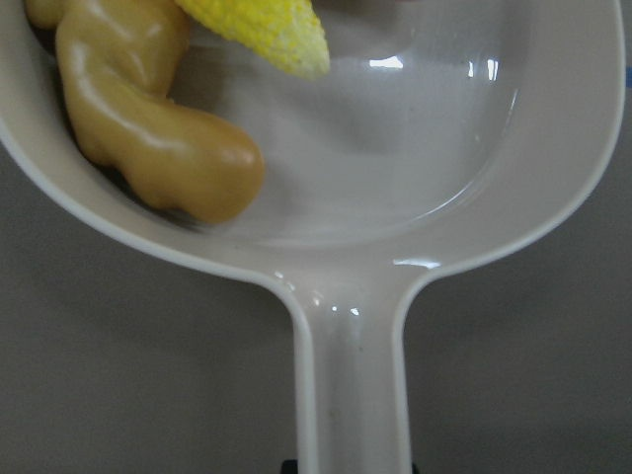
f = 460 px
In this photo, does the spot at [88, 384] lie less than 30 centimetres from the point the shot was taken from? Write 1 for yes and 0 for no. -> 1
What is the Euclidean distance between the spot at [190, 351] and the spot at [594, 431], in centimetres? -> Looks like 18.9 centimetres.
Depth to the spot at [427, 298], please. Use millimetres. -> Depth: 200 millimetres.
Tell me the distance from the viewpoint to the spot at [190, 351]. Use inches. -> About 7.1 inches.
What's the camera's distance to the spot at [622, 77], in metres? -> That's 0.172 metres.
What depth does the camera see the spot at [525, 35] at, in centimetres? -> That's 20.4 centimetres.
